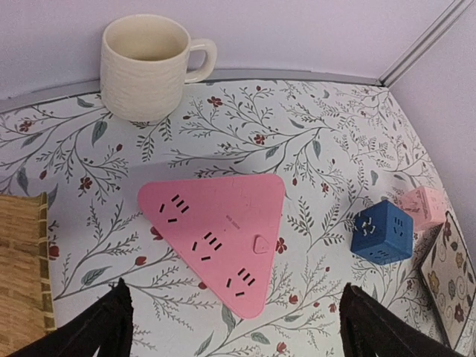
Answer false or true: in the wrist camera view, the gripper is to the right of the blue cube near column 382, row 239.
false
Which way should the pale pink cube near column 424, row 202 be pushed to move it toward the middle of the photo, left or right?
left
